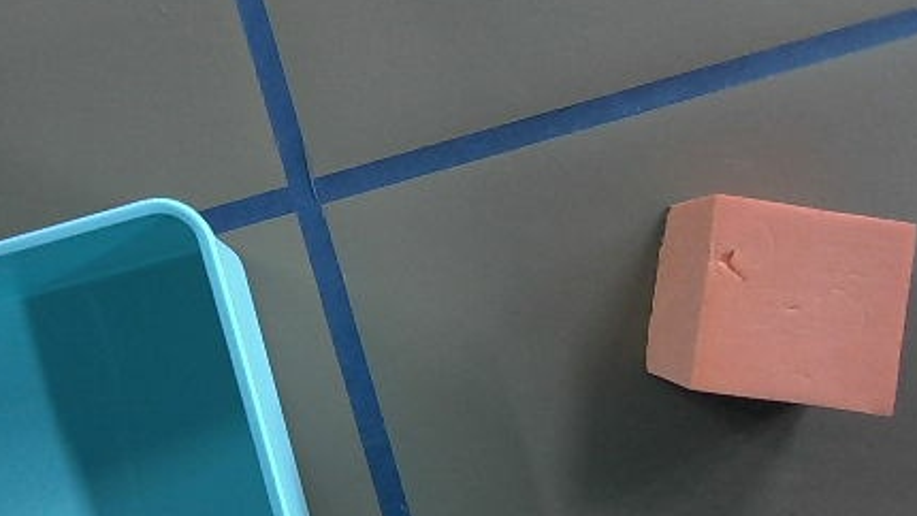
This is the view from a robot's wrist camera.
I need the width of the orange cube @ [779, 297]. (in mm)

78 mm

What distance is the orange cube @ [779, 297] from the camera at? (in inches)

12.0 in

